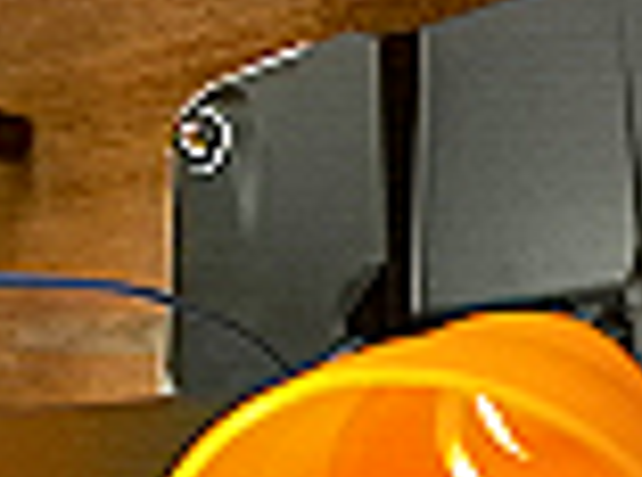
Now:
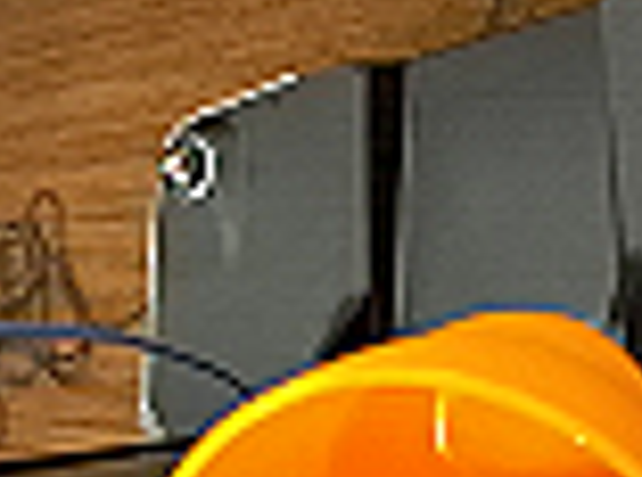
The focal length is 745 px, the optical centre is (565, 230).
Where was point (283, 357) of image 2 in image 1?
[303, 321]
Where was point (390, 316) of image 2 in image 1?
[407, 285]
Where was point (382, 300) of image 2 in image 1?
[399, 268]
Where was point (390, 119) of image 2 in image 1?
[405, 86]
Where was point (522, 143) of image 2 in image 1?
[538, 108]
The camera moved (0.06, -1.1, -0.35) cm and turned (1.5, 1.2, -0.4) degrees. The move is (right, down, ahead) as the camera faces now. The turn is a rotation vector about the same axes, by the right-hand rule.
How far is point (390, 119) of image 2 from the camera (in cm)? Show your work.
In image 1: (405, 86)
Lens distortion: small
Without the rotation = (405, 86) rotated by (-1.5, -1.2, 0.4) degrees = (390, 104)
Disparity in y = 104 - 119 = -15 px
Pixels from centre = 104 - 230 = -126 px
Depth = (focal length * move down - pixels from centre * move ahead) / disparity = (745 * (-1.1) - (-126) * (-0.35)) / (-15) = (-819.5 - 44.1) / (-15) = -863.6 / (-15) = 57.6 cm
